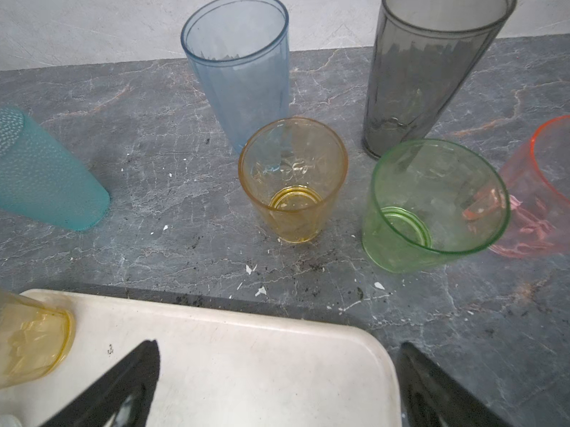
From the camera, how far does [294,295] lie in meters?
0.23

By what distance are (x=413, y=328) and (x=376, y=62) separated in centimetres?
21.3

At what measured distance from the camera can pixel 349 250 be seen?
0.797ft

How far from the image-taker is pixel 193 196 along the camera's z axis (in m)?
0.29

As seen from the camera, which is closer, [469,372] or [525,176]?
[525,176]

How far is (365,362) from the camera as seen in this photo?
0.652ft

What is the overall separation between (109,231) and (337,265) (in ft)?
0.87

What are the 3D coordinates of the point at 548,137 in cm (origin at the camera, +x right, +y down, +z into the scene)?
(19.6, -5.3, 18.5)

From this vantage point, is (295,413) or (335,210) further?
(335,210)

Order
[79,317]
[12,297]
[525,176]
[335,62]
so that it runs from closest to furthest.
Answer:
[525,176] < [12,297] < [79,317] < [335,62]

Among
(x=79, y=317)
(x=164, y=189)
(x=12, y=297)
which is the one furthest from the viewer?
(x=164, y=189)

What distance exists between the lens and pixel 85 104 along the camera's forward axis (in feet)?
1.26

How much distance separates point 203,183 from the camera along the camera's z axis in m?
0.29

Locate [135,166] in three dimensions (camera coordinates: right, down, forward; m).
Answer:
(-0.199, -0.058, 0.317)

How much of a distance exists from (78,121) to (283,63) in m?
0.37

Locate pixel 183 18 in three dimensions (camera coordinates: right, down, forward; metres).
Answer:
(-0.160, -0.289, 0.380)

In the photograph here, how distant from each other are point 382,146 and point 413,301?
147 mm

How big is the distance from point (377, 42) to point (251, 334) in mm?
253

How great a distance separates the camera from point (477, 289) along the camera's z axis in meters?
0.22

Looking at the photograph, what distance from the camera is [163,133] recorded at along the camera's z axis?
13.31 inches

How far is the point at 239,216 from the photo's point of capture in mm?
271

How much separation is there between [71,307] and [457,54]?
0.39 metres

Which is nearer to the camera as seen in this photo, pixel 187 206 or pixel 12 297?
pixel 12 297
